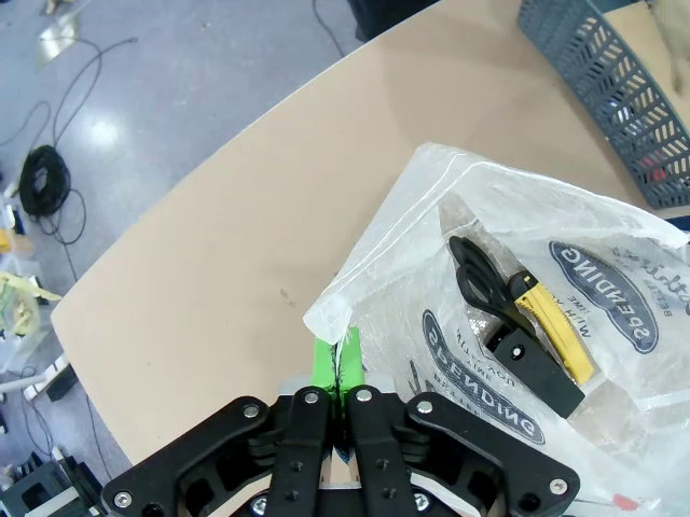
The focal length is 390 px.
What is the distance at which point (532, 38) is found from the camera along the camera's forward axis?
342 millimetres

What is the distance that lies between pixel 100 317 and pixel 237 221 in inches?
8.83

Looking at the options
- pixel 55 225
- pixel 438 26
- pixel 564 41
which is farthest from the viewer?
pixel 55 225

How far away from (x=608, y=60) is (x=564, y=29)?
57 mm

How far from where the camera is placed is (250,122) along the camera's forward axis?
1.333 meters

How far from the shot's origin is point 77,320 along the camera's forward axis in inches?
16.81

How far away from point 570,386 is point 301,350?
10.26 inches

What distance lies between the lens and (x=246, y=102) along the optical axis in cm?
133.7

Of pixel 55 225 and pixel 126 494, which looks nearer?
pixel 126 494

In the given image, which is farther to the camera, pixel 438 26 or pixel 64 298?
pixel 64 298

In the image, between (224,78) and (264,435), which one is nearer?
(264,435)

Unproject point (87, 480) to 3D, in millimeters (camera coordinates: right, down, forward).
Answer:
(-1281, 1091, 1441)

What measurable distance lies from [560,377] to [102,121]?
184.6 centimetres

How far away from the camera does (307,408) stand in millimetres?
104

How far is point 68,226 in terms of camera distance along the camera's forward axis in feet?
4.780

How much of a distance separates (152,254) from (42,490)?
6.968ft

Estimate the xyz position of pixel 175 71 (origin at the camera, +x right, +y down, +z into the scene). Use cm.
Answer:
(-69.6, -79.3, 138.1)

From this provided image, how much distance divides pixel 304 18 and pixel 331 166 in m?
1.269

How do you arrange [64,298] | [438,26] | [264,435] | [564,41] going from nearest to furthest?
[264,435] < [564,41] < [438,26] < [64,298]

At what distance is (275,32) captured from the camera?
4.344ft

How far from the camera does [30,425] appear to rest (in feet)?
5.094

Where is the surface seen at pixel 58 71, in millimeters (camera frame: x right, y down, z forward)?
(-1502, -1012, 1488)

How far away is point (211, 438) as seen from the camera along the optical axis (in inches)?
3.49
